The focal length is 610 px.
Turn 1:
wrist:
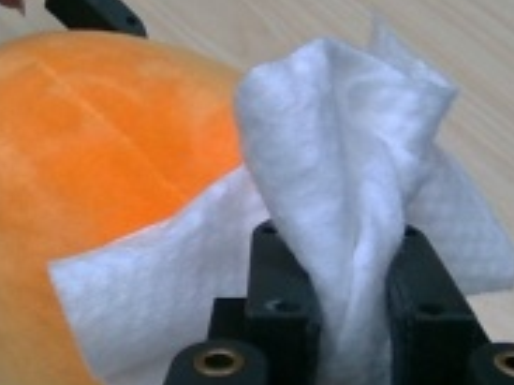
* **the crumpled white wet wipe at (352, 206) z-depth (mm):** 89
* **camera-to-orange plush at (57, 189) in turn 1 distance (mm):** 117
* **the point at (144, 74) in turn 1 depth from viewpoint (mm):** 136
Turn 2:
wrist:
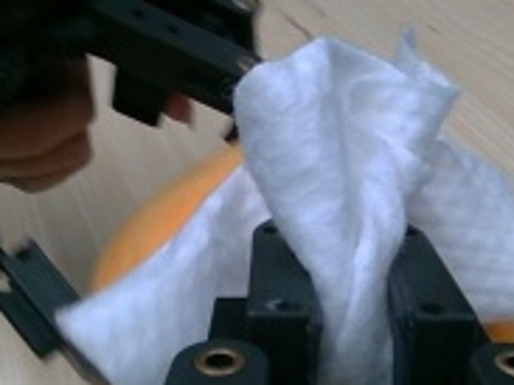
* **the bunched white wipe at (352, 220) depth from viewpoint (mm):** 86
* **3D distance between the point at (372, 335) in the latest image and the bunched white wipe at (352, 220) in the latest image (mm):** 16
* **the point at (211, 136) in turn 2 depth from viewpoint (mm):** 356
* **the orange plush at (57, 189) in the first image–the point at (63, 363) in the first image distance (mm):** 34
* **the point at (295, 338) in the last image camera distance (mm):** 72
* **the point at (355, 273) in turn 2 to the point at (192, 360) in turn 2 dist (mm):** 27
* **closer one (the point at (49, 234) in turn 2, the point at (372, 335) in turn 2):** point at (372, 335) in turn 2
